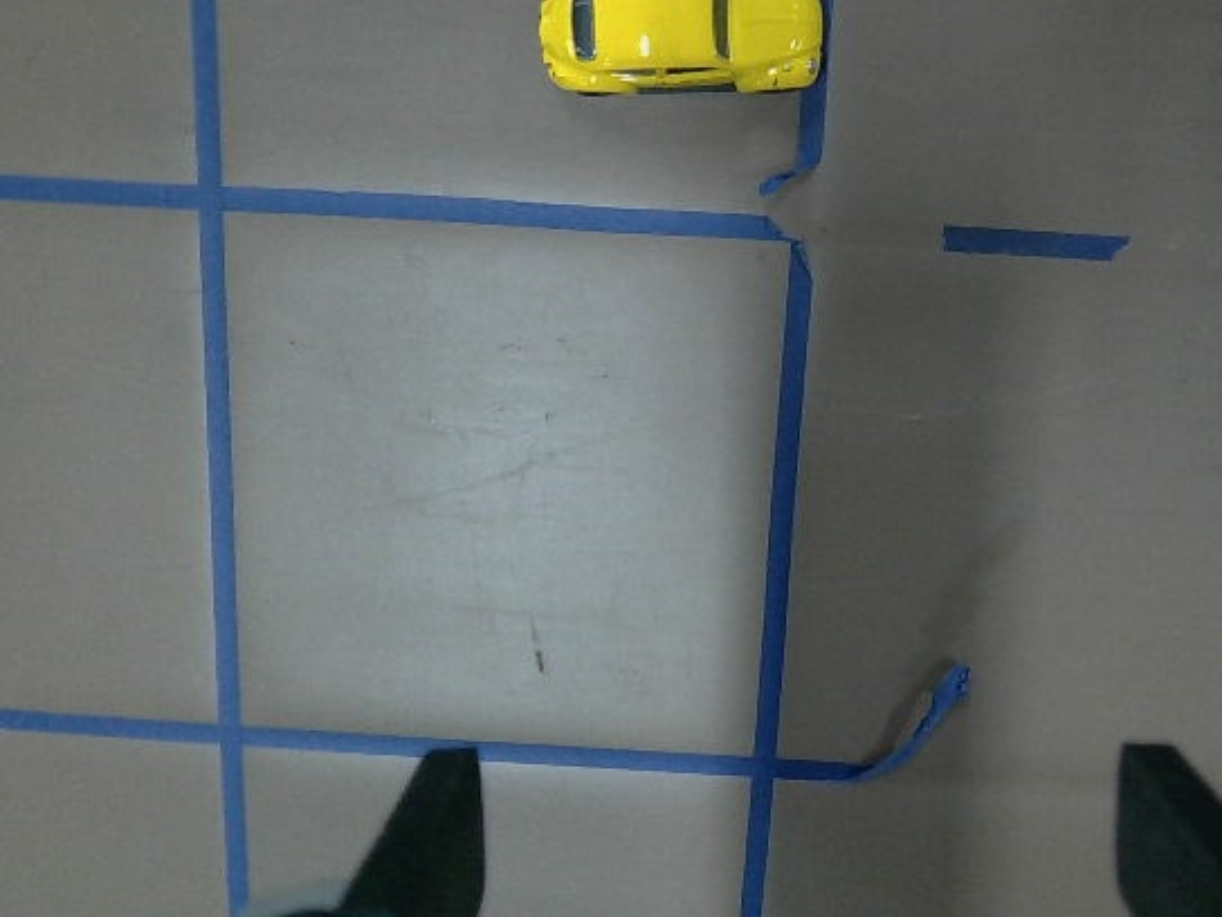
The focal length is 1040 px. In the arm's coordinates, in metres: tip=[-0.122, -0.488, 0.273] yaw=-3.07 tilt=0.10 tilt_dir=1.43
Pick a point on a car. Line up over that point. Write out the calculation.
Car: at (661, 28)
Where the gripper would land: (767, 386)
Error right in the image: about -0.038 m
Error up in the image: about 0.139 m
Image right, in the arm's axes = (cos(yaw), sin(yaw)) = (cos(-3.07), sin(-3.07)) = (-0.997, -0.072)
Image up, in the arm's axes = (-sin(yaw), cos(yaw)) = (0.072, -0.997)
Move = error right * image right + error up * image up = -0.038 * (-0.997, -0.072) + 0.139 * (0.072, -0.997) = (0.048, -0.136) m
Target = tip + move = (-0.122, -0.488) + (0.048, -0.136) = (-0.074, -0.624) m
Distance to move = sqrt(0.048^2 + (-0.136)^2) = 0.144 m
Lined up before moving (within 0.02 m)? 0.144 >= 0.02, so no
